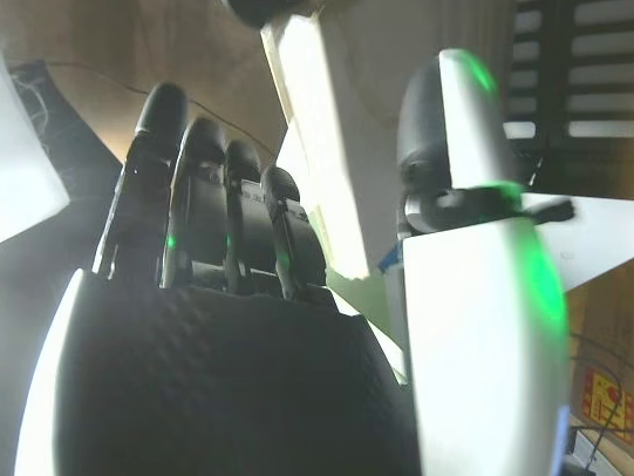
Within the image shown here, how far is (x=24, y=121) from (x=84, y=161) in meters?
0.220

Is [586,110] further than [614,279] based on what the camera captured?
No

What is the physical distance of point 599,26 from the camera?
12.81 inches

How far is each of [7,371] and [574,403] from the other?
3.305ft

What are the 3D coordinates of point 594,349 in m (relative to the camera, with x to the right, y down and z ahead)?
(0.538, 0.216, 0.725)

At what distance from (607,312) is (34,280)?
1.139 m

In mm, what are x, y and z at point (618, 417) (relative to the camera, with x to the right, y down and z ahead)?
(535, 319, 652)

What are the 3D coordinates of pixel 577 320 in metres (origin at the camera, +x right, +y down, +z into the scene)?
(0.540, 0.171, 0.785)

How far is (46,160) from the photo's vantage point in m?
0.633

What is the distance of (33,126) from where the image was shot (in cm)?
59.0

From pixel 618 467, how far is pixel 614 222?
515 mm

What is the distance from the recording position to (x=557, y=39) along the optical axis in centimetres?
34.6

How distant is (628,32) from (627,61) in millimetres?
23

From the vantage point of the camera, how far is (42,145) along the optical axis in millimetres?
618

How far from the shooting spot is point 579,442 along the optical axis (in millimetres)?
639

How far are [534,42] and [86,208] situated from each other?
0.782 metres

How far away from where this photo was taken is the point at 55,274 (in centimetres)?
73.2

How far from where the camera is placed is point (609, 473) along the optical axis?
0.620 meters

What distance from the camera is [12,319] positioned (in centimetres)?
67.6
